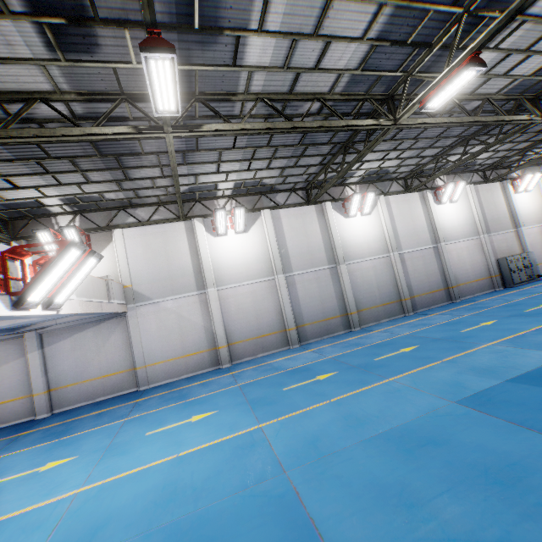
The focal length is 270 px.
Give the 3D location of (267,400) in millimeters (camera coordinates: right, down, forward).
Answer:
(-118, 4010, 8414)

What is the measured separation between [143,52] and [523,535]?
27.7ft

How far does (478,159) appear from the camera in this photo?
60.3 feet

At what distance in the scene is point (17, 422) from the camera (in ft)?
38.6

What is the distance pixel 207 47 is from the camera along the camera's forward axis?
6.42 m

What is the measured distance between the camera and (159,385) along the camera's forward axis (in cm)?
1309

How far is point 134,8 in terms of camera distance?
17.4ft

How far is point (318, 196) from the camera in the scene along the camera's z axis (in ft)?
50.8

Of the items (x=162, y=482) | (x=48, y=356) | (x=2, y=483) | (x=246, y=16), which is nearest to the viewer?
(x=162, y=482)

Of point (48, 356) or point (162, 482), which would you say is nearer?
point (162, 482)

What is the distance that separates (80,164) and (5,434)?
10857mm

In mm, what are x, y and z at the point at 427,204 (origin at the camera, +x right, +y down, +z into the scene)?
(10955, -4661, 19000)

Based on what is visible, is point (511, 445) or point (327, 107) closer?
point (511, 445)

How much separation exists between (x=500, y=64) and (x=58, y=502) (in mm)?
17326

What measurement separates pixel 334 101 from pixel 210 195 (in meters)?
8.16

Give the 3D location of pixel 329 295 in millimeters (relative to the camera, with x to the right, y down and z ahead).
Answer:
(3523, 1444, 16219)

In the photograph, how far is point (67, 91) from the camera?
6.77m

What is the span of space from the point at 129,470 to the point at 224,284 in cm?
943

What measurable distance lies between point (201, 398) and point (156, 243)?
26.7 feet

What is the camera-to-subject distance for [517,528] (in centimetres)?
308

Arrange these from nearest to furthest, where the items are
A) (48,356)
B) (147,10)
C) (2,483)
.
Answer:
(147,10) → (2,483) → (48,356)

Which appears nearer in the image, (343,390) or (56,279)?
(56,279)

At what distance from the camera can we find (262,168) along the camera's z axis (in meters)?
13.1
